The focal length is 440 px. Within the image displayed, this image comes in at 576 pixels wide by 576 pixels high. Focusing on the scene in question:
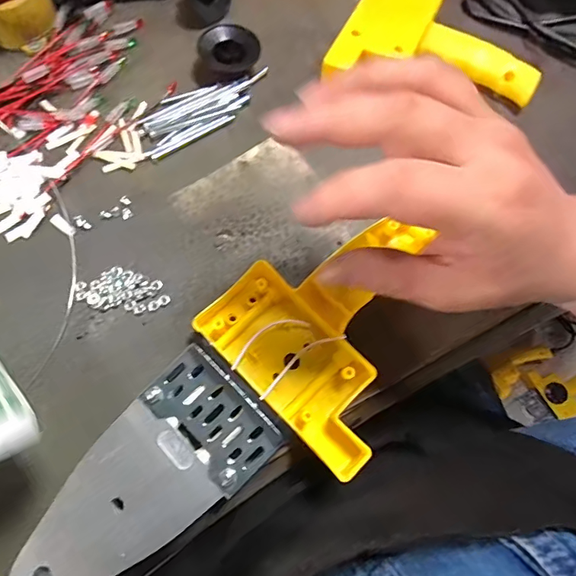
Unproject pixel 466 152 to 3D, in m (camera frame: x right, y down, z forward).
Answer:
(0.064, -0.049, 0.168)

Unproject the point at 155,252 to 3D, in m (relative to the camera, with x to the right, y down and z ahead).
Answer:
(-0.092, -0.024, 0.302)

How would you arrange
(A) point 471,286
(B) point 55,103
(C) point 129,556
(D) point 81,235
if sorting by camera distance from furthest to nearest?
(B) point 55,103 → (D) point 81,235 → (C) point 129,556 → (A) point 471,286

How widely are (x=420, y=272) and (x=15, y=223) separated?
272 mm

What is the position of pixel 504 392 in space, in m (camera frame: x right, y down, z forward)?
(0.495, 0.244, 1.052)

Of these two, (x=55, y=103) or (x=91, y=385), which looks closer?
(x=91, y=385)

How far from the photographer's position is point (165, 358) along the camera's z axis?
0.279m

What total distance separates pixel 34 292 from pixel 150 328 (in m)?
0.083

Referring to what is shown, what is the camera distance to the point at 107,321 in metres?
0.282

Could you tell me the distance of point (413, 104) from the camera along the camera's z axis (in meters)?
0.165

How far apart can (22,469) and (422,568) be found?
0.223 metres

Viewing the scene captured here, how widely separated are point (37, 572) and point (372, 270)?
23.2 cm

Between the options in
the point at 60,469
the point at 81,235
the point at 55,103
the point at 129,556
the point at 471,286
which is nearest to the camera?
the point at 471,286

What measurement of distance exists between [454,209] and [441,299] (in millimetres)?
53

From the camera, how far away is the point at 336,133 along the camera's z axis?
17.2cm

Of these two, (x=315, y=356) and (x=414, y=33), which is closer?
(x=315, y=356)

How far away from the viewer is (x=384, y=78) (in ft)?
0.566

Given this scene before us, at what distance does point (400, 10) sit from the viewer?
0.368m

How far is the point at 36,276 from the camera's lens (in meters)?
0.290

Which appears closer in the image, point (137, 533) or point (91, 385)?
point (137, 533)

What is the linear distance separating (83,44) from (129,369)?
26.5 centimetres

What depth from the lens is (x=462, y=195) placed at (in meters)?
0.159

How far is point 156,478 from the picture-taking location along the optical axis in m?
0.234
